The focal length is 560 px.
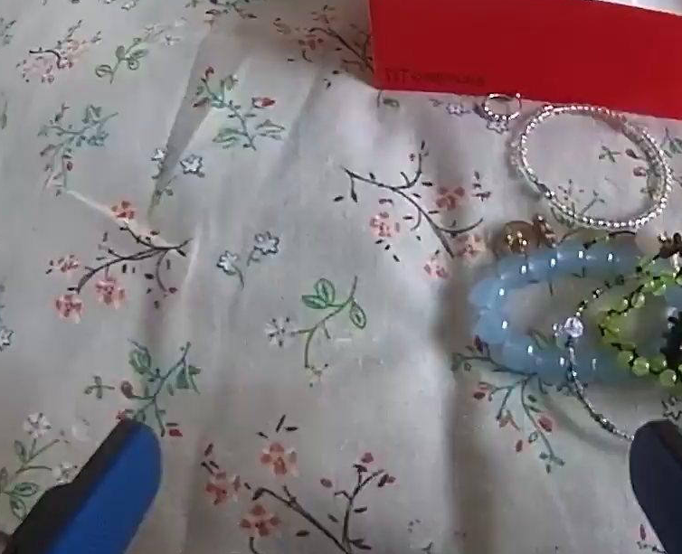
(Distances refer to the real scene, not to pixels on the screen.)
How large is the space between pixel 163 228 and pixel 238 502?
10.5 cm

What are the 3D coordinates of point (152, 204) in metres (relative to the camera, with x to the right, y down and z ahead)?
(-0.075, -0.028, 0.209)

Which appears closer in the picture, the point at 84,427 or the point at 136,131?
the point at 84,427

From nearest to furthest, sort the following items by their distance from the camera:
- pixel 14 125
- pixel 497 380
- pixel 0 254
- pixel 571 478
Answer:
pixel 571 478, pixel 497 380, pixel 0 254, pixel 14 125

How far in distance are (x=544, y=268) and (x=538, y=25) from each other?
0.091m

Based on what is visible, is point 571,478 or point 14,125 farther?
point 14,125

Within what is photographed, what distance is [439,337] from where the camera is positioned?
17.9 centimetres

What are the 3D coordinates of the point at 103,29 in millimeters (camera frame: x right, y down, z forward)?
(-133, -135, 265)

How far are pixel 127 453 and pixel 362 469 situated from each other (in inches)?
3.26

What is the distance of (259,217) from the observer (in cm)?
20.2

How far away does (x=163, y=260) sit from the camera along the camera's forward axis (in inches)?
7.77

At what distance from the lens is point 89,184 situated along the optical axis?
0.715 ft

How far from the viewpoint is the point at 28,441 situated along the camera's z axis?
0.554ft

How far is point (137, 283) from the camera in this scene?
7.69 inches

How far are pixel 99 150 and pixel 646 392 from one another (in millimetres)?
237

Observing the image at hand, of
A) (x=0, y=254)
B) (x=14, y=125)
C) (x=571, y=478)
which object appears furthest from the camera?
(x=14, y=125)

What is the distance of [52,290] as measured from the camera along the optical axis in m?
0.196

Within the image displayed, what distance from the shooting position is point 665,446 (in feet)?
0.282

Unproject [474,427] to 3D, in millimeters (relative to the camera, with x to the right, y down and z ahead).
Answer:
(41, 46, 163)

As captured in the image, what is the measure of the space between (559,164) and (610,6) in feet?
0.214

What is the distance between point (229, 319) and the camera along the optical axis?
18.8 cm

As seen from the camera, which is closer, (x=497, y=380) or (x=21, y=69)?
(x=497, y=380)

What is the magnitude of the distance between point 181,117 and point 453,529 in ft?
0.627
